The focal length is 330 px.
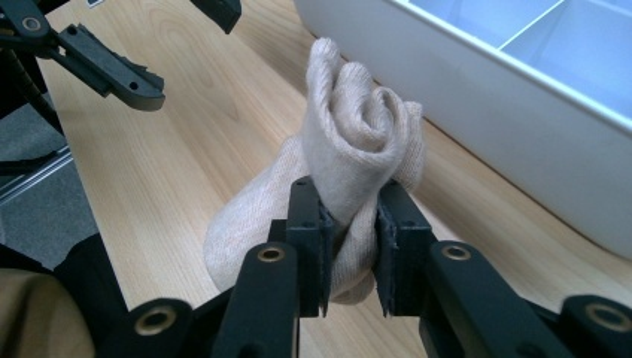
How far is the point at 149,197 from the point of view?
0.231 metres

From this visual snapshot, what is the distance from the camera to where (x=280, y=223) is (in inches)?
3.32

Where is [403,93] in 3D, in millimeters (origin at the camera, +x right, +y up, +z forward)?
(57, 56, 212)

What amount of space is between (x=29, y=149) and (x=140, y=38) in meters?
1.393

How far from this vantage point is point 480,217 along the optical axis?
0.179 metres

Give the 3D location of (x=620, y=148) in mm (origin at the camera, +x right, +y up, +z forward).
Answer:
(105, 10, 111)

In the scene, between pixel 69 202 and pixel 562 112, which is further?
pixel 69 202

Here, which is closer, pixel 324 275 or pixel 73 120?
pixel 324 275

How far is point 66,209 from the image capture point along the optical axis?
1.122 m

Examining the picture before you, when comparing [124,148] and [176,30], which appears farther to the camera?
[176,30]

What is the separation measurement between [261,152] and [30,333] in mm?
208

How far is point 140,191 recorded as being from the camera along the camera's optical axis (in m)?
0.235

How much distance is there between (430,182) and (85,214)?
1243mm

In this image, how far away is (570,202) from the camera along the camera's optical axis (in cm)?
15.0

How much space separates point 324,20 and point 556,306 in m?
0.220

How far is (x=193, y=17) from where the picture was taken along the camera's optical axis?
0.325 metres

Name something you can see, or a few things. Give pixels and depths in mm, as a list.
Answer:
- rolled beige sock [351,142]: 75 mm

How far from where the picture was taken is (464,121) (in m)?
0.176
